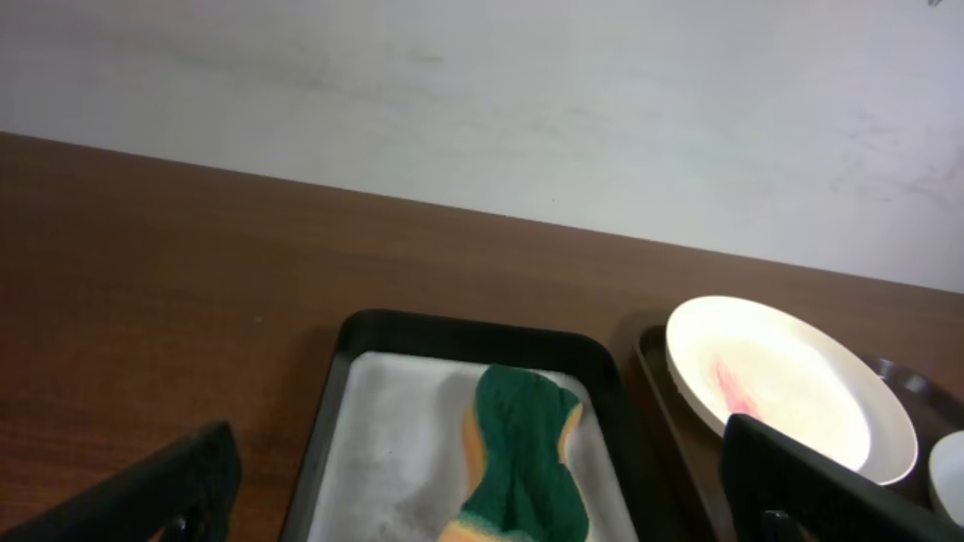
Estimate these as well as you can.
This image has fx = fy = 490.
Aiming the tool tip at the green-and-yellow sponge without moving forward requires 2.1cm to the right and 14.0cm down.
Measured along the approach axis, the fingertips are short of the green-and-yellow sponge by 9.6cm.
